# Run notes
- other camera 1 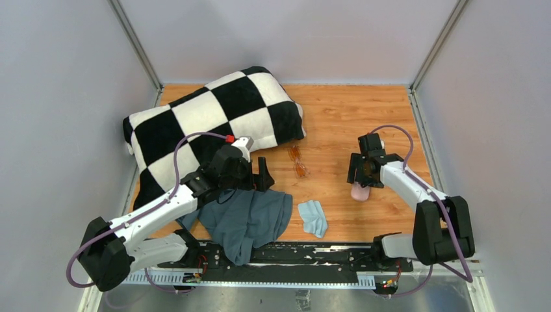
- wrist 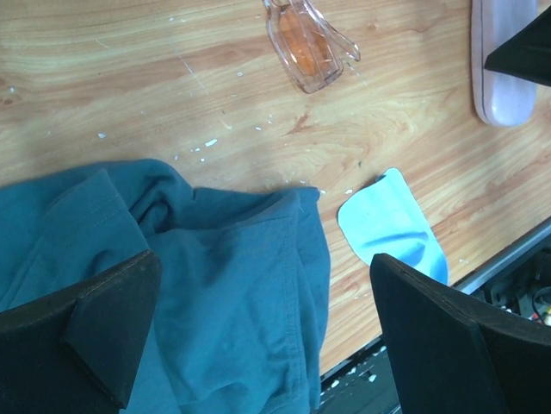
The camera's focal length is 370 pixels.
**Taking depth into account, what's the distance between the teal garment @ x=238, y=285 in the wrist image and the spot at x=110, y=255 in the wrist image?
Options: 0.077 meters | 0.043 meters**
0.077 meters

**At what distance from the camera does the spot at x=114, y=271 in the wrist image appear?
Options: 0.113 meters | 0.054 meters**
0.113 meters

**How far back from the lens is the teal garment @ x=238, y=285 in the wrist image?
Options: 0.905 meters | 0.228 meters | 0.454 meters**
0.228 meters

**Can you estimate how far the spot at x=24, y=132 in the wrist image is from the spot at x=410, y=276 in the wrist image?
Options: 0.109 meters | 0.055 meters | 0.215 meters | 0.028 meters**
0.215 meters

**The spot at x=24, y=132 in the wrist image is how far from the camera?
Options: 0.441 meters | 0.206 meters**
0.206 meters

